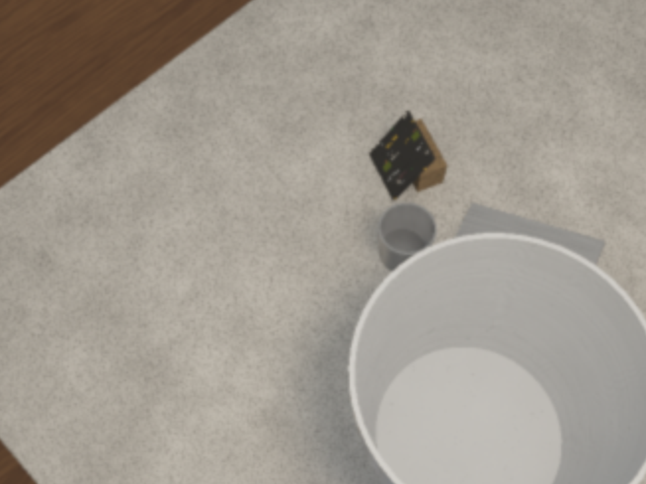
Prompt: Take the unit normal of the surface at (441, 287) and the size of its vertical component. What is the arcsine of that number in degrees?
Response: 8

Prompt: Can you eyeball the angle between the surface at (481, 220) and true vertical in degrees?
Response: 76

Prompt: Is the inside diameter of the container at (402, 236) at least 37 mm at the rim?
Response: Yes

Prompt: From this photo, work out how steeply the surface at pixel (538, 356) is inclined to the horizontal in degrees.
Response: 79

